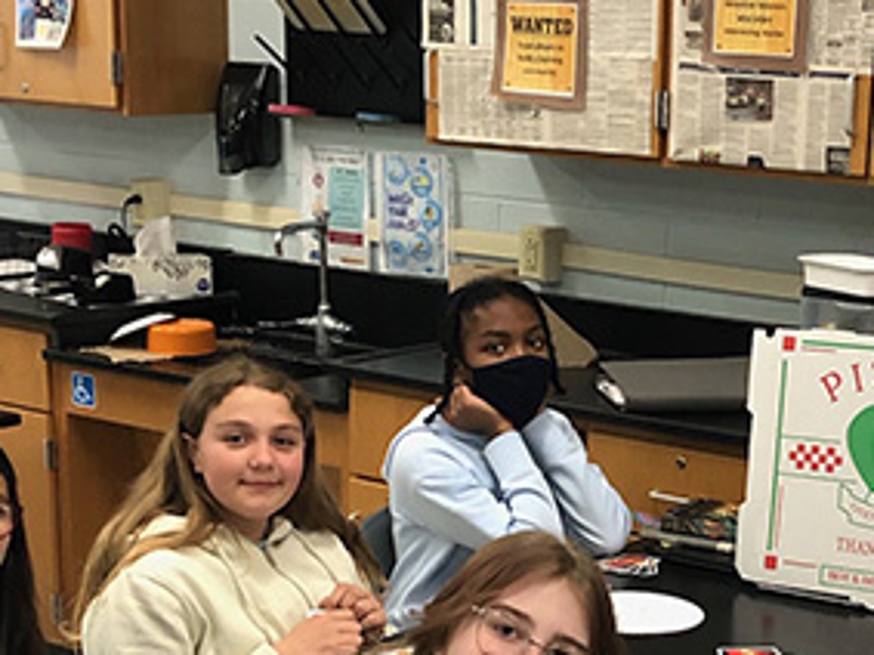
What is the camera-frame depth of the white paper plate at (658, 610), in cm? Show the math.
Edge pixels: (614, 612), (704, 612)
Actual size across the line of sight: about 13.0 cm
Apparent size = 704 - 614 = 90 px
Focal length: about 1880 px
Depth = focal length * actual size / apparent size = 1880 * 13.0 / 90 = 271.6 cm
